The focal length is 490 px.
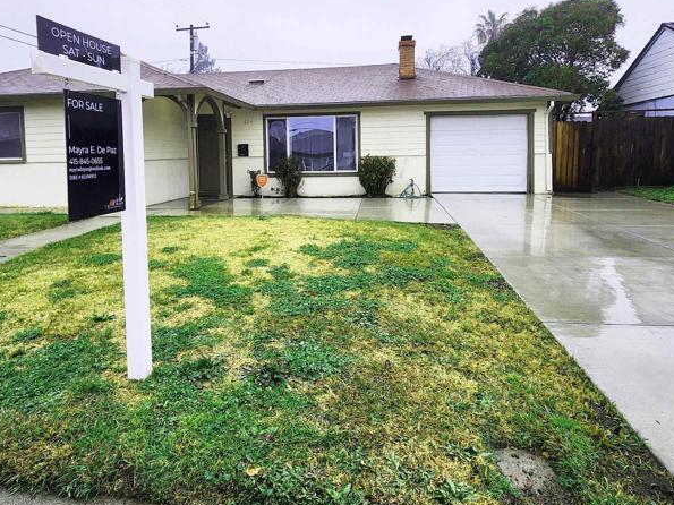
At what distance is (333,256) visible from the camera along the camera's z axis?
18.6 ft

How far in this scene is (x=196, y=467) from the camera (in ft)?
6.83

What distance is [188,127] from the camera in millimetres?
9768

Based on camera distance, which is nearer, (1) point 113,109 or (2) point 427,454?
(2) point 427,454

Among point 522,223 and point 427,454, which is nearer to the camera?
point 427,454

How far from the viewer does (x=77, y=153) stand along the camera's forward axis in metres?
2.28

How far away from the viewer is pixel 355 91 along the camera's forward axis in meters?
12.8

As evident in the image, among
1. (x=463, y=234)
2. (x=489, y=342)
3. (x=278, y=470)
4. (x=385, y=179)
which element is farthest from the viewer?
(x=385, y=179)

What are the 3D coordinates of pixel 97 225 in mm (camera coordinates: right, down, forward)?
(-3994, -465, 8019)

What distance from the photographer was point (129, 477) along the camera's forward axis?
205 centimetres

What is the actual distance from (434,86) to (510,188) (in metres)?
3.27

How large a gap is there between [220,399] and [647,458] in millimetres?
1906

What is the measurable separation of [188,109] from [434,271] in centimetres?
676

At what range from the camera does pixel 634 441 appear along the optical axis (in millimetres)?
2361

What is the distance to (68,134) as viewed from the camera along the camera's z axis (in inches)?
86.8

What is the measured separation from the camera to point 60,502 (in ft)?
6.36

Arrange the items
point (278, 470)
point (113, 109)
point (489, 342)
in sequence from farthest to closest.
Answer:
point (489, 342), point (113, 109), point (278, 470)

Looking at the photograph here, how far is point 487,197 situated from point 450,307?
27.9 feet

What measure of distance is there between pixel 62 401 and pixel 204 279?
2222 mm

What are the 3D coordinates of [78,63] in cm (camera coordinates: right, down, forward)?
(-124, -91, 222)

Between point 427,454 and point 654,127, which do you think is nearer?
point 427,454

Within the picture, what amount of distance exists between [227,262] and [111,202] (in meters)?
2.84

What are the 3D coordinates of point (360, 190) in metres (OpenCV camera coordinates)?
(0.58, -1.63, 12.61)
